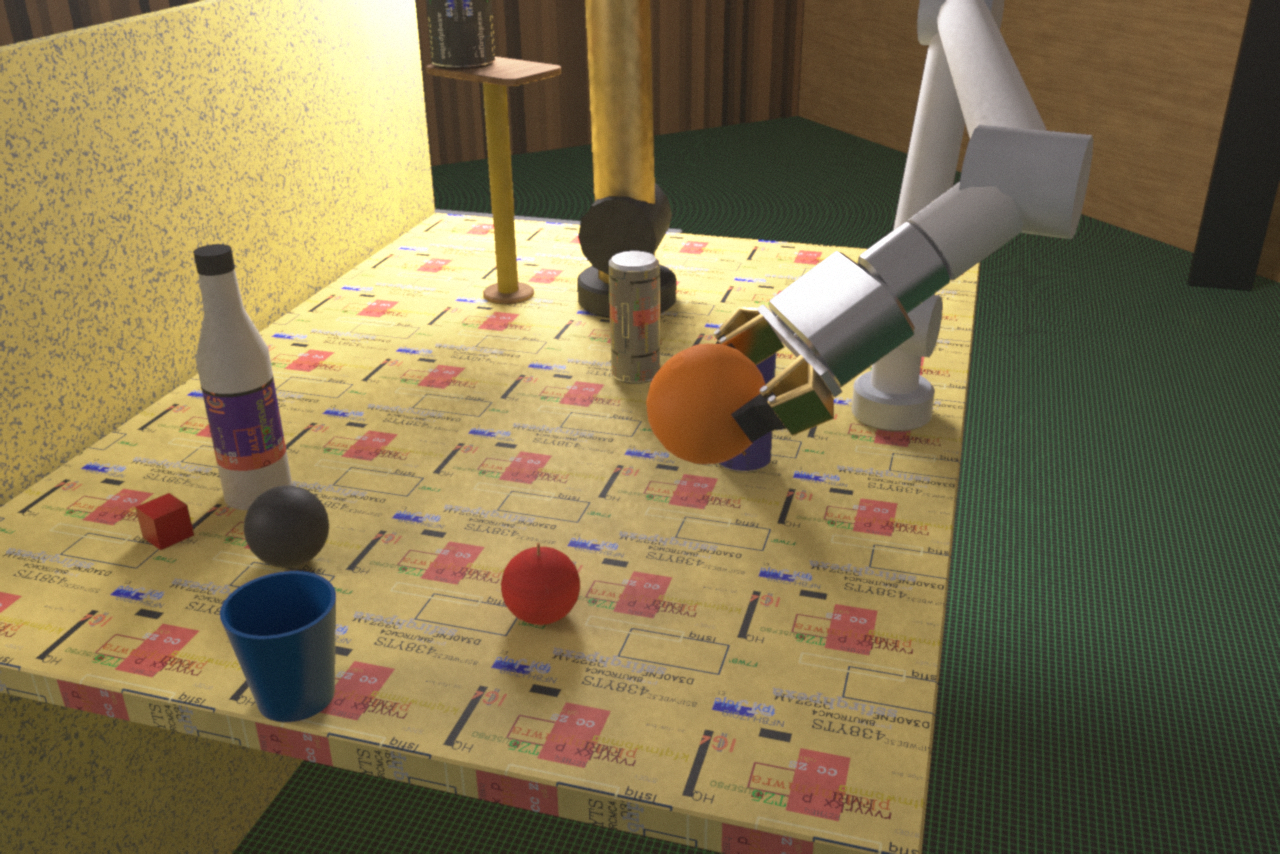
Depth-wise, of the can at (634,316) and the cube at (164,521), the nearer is the cube.
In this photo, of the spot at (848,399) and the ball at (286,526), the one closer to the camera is the ball at (286,526).
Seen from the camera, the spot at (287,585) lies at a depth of 800mm.
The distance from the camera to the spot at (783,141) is 4690mm.
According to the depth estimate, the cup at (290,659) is 749mm from the camera.
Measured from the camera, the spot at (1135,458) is 2357mm away.
